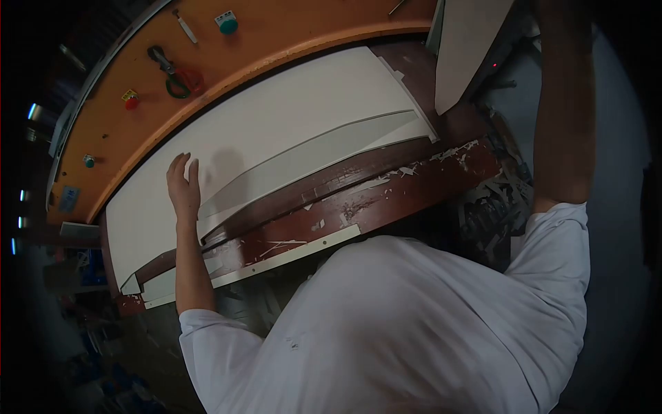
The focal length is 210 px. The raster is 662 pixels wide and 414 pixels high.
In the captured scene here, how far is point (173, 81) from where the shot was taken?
31.8cm

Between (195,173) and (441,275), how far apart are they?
0.473 metres

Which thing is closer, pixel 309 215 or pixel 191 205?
pixel 191 205

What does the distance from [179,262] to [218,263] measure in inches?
6.83

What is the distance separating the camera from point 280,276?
4.571 ft

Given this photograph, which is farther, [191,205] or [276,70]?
[276,70]

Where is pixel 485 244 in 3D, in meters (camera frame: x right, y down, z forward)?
(0.673, 0.126, 0.771)

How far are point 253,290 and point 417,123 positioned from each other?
150.2 cm

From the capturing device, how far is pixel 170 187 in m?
0.337

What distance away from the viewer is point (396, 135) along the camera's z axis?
0.424 meters

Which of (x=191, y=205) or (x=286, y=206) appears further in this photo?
(x=286, y=206)

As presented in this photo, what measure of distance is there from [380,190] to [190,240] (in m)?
0.406

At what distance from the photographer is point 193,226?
0.352m

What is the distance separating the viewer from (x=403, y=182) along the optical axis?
0.449m

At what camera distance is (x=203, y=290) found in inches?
12.77

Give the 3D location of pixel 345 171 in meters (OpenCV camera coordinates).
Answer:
(0.021, -0.095, 0.435)

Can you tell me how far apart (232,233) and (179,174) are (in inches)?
7.37

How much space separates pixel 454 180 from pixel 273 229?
438 millimetres

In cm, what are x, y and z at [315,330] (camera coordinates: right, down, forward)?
(-2.4, 13.8, 23.0)

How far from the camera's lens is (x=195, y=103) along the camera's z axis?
16.31 inches

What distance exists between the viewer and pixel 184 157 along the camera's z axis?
36.0cm
